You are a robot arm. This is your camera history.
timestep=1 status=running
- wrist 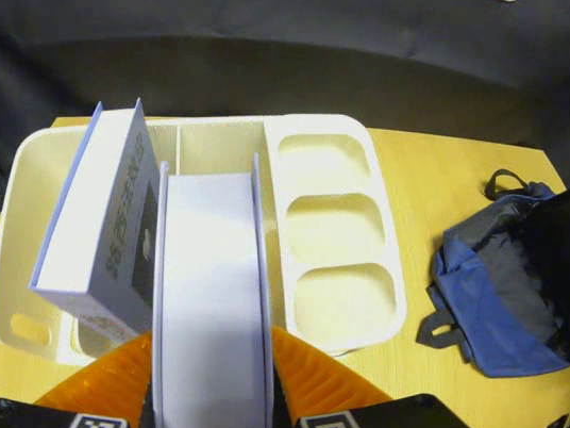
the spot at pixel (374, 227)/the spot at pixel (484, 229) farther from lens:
The spot at pixel (484, 229).
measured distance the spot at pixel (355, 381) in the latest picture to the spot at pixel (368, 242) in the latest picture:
0.204 m.
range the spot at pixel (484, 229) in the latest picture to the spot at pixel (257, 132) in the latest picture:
0.363 m.
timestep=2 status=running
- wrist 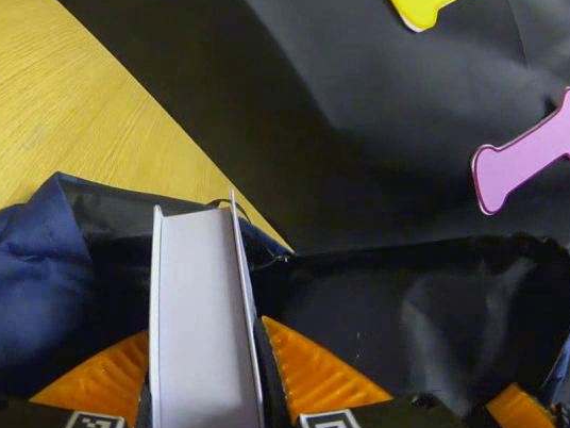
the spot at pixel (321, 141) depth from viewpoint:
0.455 m.
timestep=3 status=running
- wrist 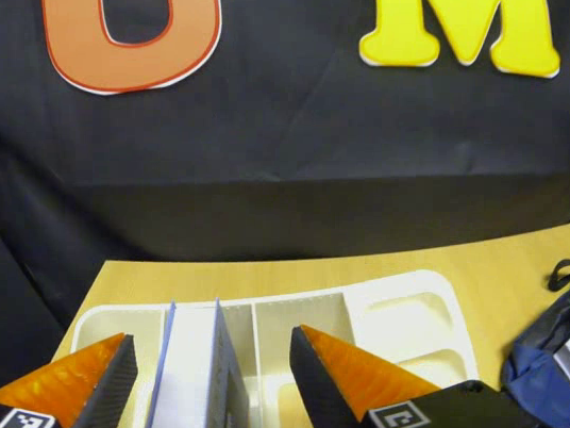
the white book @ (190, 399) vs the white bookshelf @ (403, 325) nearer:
The white book.
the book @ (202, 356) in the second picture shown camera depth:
0.105 m.
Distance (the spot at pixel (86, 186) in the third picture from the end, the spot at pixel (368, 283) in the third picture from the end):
0.236 m.
